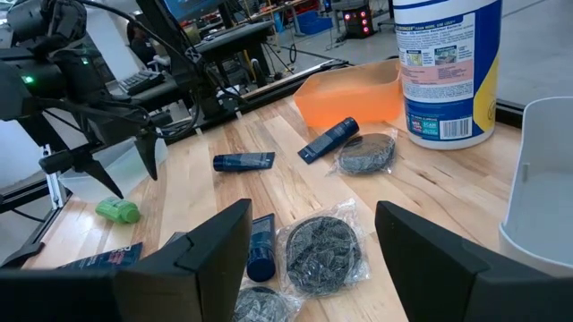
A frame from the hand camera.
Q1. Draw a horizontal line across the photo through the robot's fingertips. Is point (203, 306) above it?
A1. no

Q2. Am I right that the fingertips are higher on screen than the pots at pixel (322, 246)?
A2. yes

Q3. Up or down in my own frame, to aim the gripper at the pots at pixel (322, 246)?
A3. down

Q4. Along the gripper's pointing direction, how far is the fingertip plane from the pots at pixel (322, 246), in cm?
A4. 15.0 centimetres

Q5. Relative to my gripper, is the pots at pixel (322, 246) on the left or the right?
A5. right

